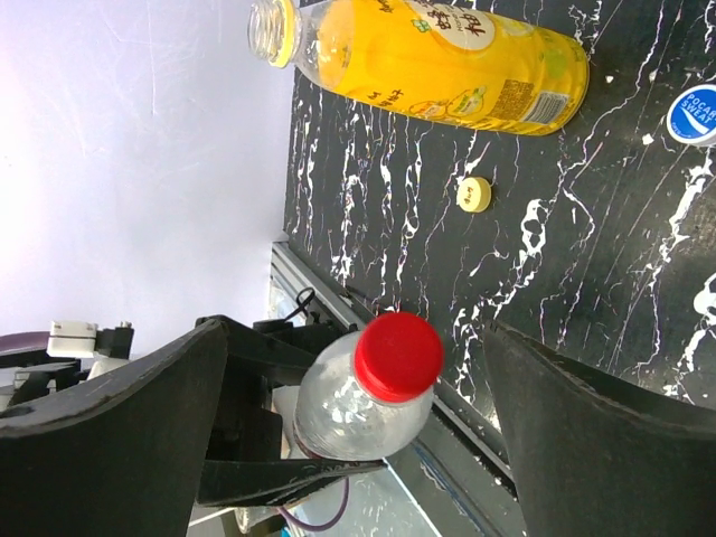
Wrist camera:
Operator: A helper must lay a rope straight from the camera to one object. Which requires the shortest rope, the red cap @ (398, 349) or the blue cap @ (691, 112)?
Robot: the red cap
Operator: If the yellow cap @ (473, 190) is the target, which direction of camera turn would correct the aim, left or right?
Robot: right
Operator: Were the yellow cap @ (473, 190) exchanged with an item placed at the very middle of the picture, in which direction, left or right, would the item be carried?
Robot: right
Operator: Under the rule 'ignore the blue cap @ (691, 112) unless it is the nearer of it and the yellow cap @ (473, 190) to the lens', is the blue cap @ (691, 112) ignored?
Robot: no
Operator: If the only one of the yellow cap @ (473, 190) and the red cap @ (398, 349) left unmoved is the one nearest the lens, is the yellow cap @ (473, 190) left unmoved?
Robot: no
Operator: If this picture were rotated 90 degrees counterclockwise, which of the red cap @ (398, 349) or the orange juice bottle @ (416, 58) would be further left?
Robot: the orange juice bottle
